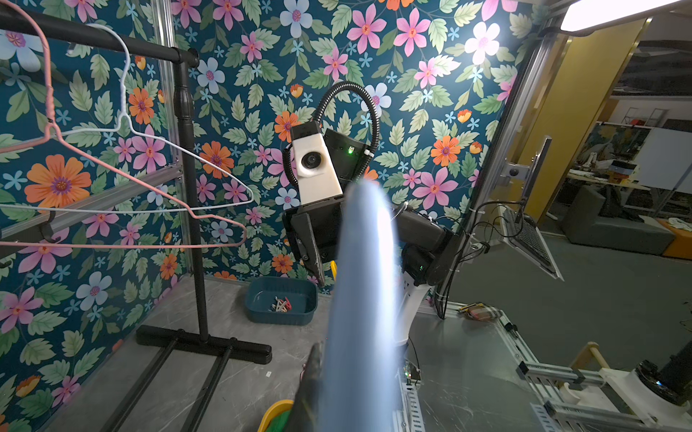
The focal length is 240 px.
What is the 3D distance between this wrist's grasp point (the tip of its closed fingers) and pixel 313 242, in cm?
17.4

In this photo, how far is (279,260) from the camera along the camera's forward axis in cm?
102.6

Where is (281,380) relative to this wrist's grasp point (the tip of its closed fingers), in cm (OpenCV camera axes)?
(-14.9, 37.5, 58.0)

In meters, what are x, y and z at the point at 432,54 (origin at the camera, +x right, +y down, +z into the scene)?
(0.281, -0.439, 0.694)

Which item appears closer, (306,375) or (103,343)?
(306,375)

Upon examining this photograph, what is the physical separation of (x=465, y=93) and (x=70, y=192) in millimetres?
1037

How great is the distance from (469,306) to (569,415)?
1.311 ft

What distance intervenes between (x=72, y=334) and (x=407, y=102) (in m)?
1.05

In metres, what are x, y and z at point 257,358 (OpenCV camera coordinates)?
(-0.224, 0.380, 0.699)

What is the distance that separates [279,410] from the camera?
555 millimetres

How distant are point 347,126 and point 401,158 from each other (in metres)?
0.21

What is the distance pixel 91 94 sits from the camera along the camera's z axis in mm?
549

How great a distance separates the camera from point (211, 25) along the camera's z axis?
2.336 feet

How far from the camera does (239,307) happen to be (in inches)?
34.75

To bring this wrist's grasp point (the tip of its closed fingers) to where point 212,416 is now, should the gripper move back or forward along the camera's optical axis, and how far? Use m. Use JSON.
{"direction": "forward", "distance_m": 0.482}

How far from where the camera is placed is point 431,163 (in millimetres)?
817

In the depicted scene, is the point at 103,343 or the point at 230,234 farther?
the point at 230,234

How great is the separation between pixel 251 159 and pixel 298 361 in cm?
64.3

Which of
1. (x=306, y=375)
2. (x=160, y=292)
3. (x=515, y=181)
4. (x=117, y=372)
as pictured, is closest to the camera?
(x=306, y=375)

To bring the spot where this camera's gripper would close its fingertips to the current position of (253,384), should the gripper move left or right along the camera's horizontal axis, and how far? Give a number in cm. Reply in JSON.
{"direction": "left", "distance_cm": 22.1}

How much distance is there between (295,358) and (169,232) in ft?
2.02

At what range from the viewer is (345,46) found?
2.305ft

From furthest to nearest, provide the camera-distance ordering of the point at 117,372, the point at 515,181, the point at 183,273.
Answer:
the point at 183,273, the point at 515,181, the point at 117,372

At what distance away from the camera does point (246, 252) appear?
1.02 meters

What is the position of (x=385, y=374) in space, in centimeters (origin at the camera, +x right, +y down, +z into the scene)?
(1.5, 4.3, 7.1)

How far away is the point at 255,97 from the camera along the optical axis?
30.59 inches
